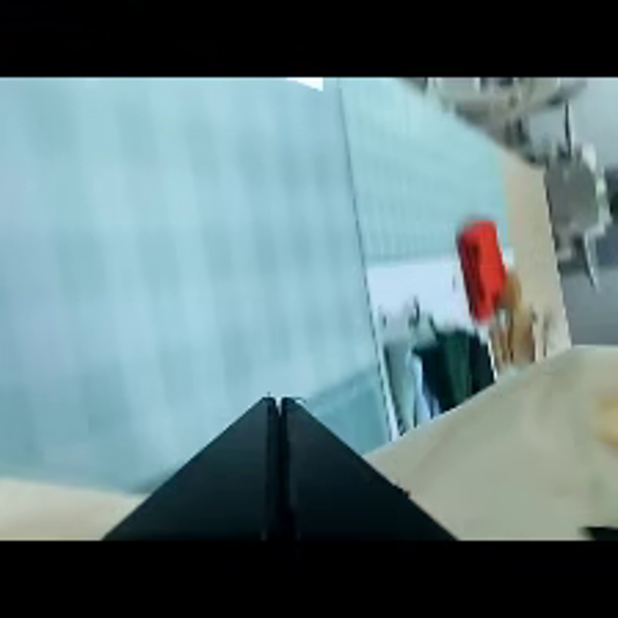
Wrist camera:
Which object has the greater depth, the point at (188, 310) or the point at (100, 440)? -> the point at (188, 310)
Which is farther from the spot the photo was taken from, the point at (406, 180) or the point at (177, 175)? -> the point at (406, 180)
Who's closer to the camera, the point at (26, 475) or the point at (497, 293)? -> the point at (26, 475)
